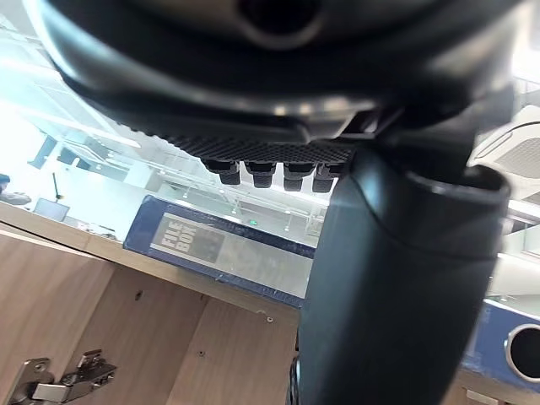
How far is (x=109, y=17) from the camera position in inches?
1.50

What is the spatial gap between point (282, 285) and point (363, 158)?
15.1cm

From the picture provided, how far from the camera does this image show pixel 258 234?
7.51 inches

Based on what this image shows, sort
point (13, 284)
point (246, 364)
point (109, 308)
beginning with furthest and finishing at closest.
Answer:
1. point (246, 364)
2. point (109, 308)
3. point (13, 284)

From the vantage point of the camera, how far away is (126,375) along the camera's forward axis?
291 mm

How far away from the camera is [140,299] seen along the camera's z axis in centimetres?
28.2

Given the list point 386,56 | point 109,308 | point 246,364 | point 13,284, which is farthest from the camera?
point 246,364

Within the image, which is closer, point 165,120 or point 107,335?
point 165,120

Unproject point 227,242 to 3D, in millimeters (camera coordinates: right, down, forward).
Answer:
(-41, 21, 190)

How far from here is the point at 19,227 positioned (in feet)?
0.78

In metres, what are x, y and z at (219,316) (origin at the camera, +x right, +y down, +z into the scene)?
(-0.134, 0.223, 0.550)

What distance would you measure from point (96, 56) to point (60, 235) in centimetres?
26.4

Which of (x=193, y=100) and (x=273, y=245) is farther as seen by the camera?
(x=273, y=245)

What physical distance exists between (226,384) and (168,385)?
0.12m

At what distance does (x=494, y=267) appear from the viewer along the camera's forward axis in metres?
0.04

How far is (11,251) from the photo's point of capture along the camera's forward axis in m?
0.15

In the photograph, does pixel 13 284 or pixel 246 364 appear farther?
pixel 246 364

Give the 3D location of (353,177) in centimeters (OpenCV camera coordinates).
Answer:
(1.6, -0.8, 5.6)

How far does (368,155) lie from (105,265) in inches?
9.76

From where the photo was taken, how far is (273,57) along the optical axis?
0.04 metres

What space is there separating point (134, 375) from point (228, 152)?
36.3 centimetres

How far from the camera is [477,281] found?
4.3 centimetres

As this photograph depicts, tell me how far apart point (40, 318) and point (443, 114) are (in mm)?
253
